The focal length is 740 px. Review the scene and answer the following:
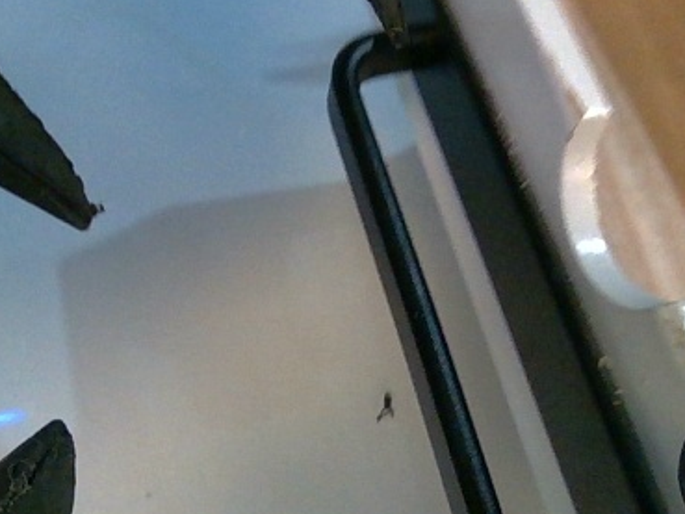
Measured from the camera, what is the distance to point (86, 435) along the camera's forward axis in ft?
1.007

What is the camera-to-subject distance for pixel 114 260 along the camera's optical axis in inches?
13.58

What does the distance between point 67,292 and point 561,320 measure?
0.808 ft

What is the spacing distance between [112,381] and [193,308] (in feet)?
0.160

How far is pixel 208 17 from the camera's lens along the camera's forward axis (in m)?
0.418

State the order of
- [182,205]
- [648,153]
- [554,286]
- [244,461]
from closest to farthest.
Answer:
[554,286], [648,153], [244,461], [182,205]

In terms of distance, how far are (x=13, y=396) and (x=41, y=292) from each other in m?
0.049

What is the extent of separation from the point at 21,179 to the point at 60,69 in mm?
277

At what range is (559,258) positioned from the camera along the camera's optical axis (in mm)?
165

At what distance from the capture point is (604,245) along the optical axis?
16.0 centimetres

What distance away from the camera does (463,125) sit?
7.55 inches

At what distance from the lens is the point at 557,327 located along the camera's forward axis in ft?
0.528

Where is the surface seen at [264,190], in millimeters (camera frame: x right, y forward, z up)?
(-39, 372, 33)

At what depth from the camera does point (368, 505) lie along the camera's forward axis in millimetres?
310

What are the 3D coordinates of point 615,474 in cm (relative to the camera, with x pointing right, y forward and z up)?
(5.4, 14.7, -4.3)

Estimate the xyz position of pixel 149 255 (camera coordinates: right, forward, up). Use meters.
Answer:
(-0.092, 0.348, 0.001)

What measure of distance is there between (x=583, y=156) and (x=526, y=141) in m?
0.017

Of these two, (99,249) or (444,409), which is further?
(99,249)

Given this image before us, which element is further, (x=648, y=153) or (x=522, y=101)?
(x=648, y=153)

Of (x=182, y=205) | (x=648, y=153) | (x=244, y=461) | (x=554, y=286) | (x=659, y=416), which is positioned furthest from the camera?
(x=182, y=205)

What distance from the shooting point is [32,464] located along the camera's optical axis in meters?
0.086

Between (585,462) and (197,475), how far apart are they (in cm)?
19.4

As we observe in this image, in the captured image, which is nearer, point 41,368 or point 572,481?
point 572,481
